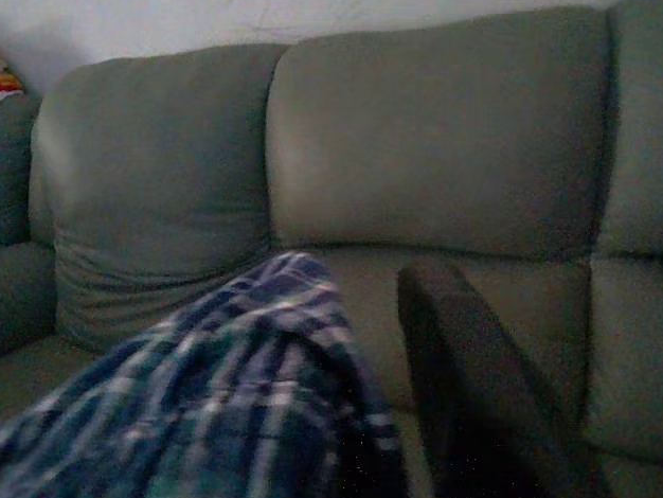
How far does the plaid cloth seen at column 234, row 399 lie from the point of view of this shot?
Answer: 86 mm.
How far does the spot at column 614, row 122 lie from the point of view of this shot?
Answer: 545 mm.
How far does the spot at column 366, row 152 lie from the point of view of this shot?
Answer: 643 mm.
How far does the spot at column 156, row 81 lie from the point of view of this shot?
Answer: 770 mm.
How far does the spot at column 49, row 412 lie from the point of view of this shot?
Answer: 96 mm.
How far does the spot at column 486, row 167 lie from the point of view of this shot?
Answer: 600 mm.
